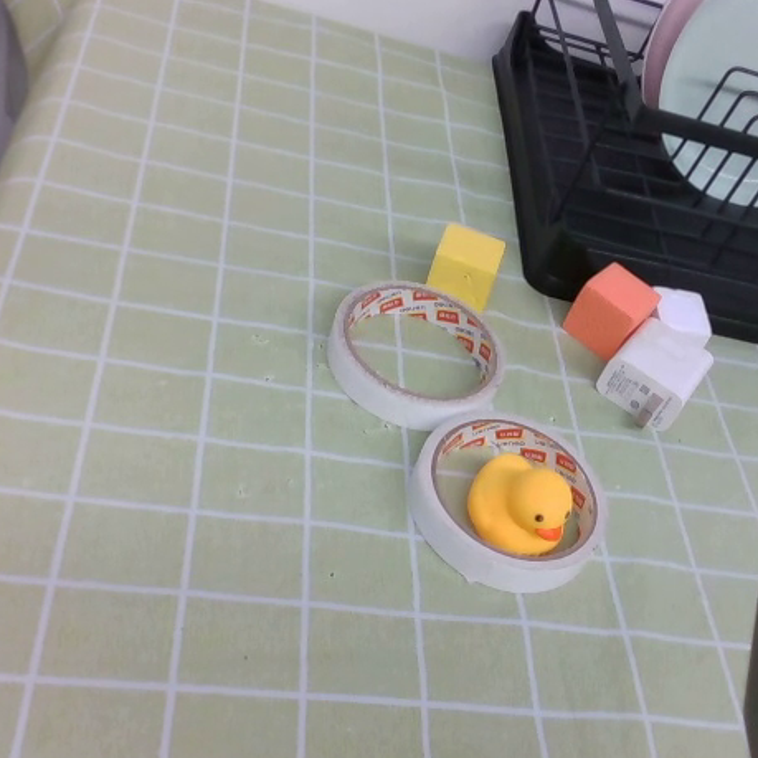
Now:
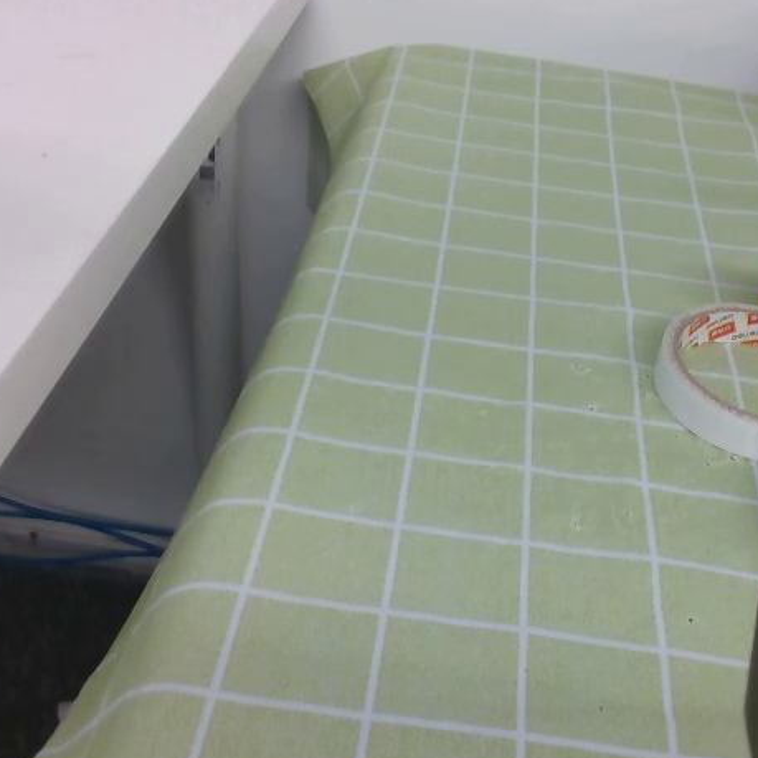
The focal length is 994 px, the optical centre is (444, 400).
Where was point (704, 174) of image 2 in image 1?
[396, 139]
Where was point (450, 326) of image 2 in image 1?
[136, 292]
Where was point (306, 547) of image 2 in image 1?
out of view
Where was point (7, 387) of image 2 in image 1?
out of view
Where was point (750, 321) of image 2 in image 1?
[415, 297]
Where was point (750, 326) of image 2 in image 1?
[415, 301]
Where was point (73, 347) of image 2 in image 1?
out of view
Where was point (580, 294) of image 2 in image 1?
[267, 262]
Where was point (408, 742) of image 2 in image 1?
[68, 700]
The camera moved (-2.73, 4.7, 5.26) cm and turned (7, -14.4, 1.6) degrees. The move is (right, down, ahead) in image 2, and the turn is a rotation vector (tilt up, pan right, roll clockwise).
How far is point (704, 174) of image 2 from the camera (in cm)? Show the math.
Same point in image 1: (396, 139)
Lens distortion: small
Corrected for the turn = (396, 139) rotated by (-7, 14.4, -1.6) degrees = (641, 260)
Shift in y = 260 - 174 = 86 px
Pixels from centre = 260 - 400 = -140 px
Depth = (focal length * move down - pixels from centre * move ahead) / shift = (994 * 4.7 - (-140) * 5.26) / 86 = (4671.8 - (-736.4)) / 86 = 5408.2 / 86 = 62.9 cm
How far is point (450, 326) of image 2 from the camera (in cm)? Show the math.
Same point in image 1: (136, 292)
Lens distortion: small
Corrected for the turn = (136, 292) rotated by (-7, 14.4, -1.6) degrees = (395, 421)
Shift in y = 421 - 326 = 95 px
Pixels from centre = 421 - 400 = 21 px
Depth = (focal length * move down - pixels from centre * move ahead) / shift = (994 * 4.7 - 21 * 5.26) / 95 = (4671.8 - 110.46) / 95 = 4561.34 / 95 = 48.0 cm
